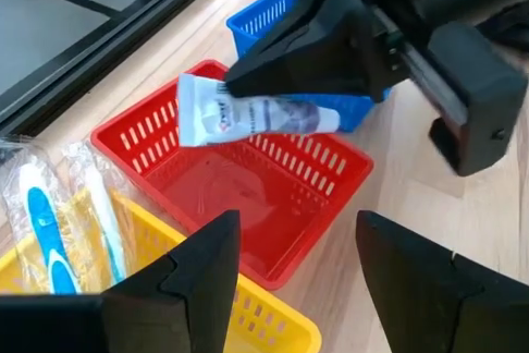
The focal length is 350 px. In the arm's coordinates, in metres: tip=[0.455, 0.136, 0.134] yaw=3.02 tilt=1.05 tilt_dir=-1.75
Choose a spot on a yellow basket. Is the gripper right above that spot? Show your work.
Yellow basket: at (271, 333)
Spot straight below the gripper: (271, 319)
Gap right in the picture ≈ 0.001 m
Gap up in the picture ≈ -0.002 m
Picture right, in the arm's axes = (cos(yaw), sin(yaw)) = (cos(3.02), sin(3.02)) = (-0.993, 0.121)
Picture up, in the arm's axes = (-sin(yaw), cos(yaw)) = (-0.121, -0.993)
Move = gap right × picture right + gap up × picture up = 0.001 × (-0.993, 0.121) + (-0.002) × (-0.121, -0.993) = (-0.001, 0.002) m
New position = tip + move = (0.455, 0.136) + (-0.001, 0.002) = (0.454, 0.138) m
Distance to move = √((-0.001)² + 0.002²) = 0.002 m
Lined up (within 0.02 m)? 0.002 < 0.02, so yes
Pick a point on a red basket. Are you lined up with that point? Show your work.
Red basket: at (288, 179)
Spot straight below the gripper: (271, 319)
Gap right in the picture ≈ 0.017 m
Gap up in the picture ≈ 0.121 m
Picture right, in the arm's axes = (cos(yaw), sin(yaw)) = (cos(3.02), sin(3.02)) = (-0.993, 0.121)
Picture up, in the arm's axes = (-sin(yaw), cos(yaw)) = (-0.121, -0.993)
Move = gap right × picture right + gap up × picture up = 0.017 × (-0.993, 0.121) + 0.121 × (-0.121, -0.993) = (-0.032, -0.118) m
New position = tip + move = (0.455, 0.136) + (-0.032, -0.118) = (0.423, 0.018) m
Distance to move = √((-0.032)² + (-0.118)²) = 0.122 m
Lined up (within 0.02 m)? 0.122 ≥ 0.02, so no
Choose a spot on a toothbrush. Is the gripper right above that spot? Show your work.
Toothbrush: at (37, 198)
Spot straight below the gripper: (271, 319)
Gap right in the picture ≈ -0.125 m
Gap up in the picture ≈ 0.048 m
Picture right, in the arm's axes = (cos(yaw), sin(yaw)) = (cos(3.02), sin(3.02)) = (-0.993, 0.121)
Picture up, in the arm's axes = (-sin(yaw), cos(yaw)) = (-0.121, -0.993)
Move = gap right × picture right + gap up × picture up = -0.125 × (-0.993, 0.121) + 0.048 × (-0.121, -0.993) = (0.118, -0.063) m
New position = tip + move = (0.455, 0.136) + (0.118, -0.063) = (0.573, 0.073) m
Distance to move = √(0.118² + (-0.063)²) = 0.134 m
Lined up (within 0.02 m)? 0.134 ≥ 0.02, so no
